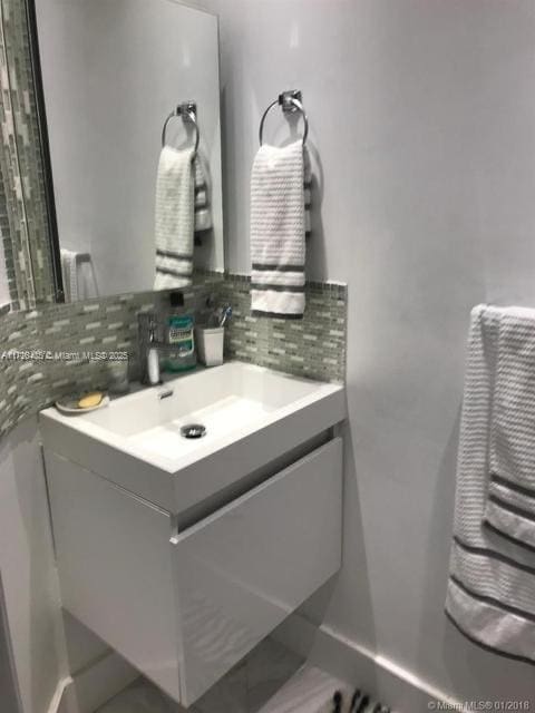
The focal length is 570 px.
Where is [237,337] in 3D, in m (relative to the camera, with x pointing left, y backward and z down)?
(0.09, -1.78, -0.06)

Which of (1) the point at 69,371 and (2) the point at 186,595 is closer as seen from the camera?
(2) the point at 186,595

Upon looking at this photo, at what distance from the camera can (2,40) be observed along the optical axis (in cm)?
120

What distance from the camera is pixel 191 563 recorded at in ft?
3.92

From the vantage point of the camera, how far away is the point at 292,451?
148 cm

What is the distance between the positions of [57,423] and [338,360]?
74cm

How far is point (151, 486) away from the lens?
1.16 metres

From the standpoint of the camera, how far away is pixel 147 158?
1.51 m

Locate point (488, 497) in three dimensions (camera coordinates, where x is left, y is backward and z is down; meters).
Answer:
(-0.48, -1.24, 0.31)

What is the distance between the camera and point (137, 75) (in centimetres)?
146

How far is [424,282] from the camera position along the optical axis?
53.0 inches

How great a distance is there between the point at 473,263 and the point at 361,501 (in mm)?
734

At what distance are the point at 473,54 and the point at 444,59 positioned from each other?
0.06 metres

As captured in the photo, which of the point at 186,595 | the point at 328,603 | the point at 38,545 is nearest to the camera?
the point at 186,595

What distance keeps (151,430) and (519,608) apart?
0.98 metres

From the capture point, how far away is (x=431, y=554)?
149 centimetres

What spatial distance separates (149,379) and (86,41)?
85cm

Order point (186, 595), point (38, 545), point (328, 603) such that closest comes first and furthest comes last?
point (186, 595), point (38, 545), point (328, 603)

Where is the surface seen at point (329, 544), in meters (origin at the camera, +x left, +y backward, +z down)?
(-0.18, -1.63, 0.54)

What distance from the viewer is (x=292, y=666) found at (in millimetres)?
1854

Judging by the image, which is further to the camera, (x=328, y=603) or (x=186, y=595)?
(x=328, y=603)

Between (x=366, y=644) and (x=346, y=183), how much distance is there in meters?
1.34

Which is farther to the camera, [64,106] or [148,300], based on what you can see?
[148,300]
